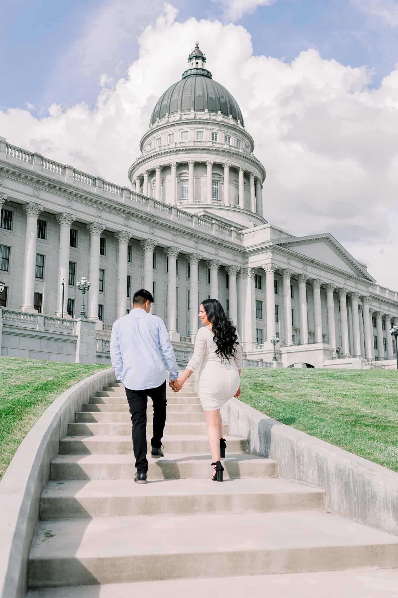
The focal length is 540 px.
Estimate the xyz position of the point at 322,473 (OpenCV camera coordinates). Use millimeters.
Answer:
(1383, 1958, 5986)

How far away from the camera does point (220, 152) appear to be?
7643cm

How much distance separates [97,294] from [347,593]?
42015 millimetres

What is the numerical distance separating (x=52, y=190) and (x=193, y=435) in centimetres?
3764

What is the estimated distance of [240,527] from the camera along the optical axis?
4991 mm

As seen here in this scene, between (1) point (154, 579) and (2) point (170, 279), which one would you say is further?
(2) point (170, 279)

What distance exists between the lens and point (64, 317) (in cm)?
3735

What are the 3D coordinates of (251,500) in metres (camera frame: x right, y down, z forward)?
(0.56, 2.13, 5.64)

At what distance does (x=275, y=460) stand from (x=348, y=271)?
2704 inches

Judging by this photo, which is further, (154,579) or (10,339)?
(10,339)

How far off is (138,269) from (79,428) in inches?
1724

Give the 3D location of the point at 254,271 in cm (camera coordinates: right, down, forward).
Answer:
(632, -314, 6129)

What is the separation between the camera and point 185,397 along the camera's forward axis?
12079 millimetres

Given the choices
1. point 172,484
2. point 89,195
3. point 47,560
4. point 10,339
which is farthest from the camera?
point 89,195

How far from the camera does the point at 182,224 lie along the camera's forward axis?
53905mm

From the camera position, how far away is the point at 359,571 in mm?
4500

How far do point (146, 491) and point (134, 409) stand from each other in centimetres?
118

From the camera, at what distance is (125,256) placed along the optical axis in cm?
4863

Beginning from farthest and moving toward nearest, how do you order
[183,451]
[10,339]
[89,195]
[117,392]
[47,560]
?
[89,195], [10,339], [117,392], [183,451], [47,560]

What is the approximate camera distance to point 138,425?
21.0ft

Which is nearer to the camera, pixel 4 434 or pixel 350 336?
pixel 4 434

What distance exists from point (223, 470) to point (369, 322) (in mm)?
76526

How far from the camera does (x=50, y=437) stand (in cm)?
627
